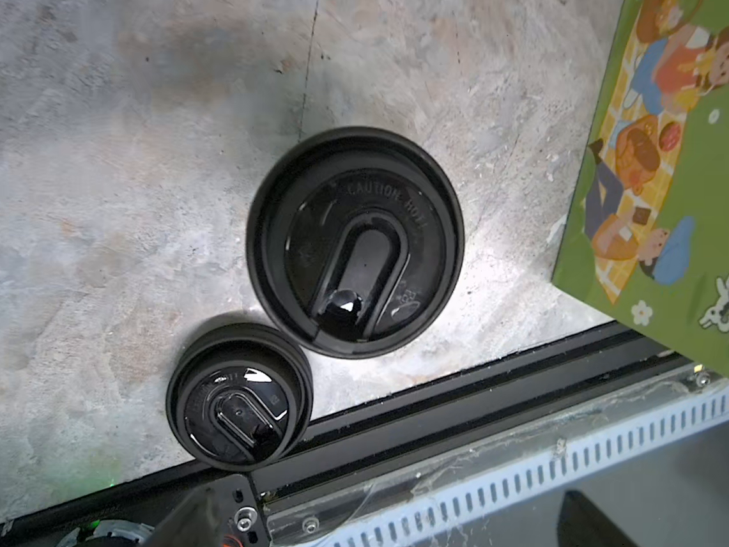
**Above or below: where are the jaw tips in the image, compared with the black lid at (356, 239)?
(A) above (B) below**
B

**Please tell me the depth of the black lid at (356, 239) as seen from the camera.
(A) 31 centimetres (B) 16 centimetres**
B

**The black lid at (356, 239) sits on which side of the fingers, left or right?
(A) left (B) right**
A

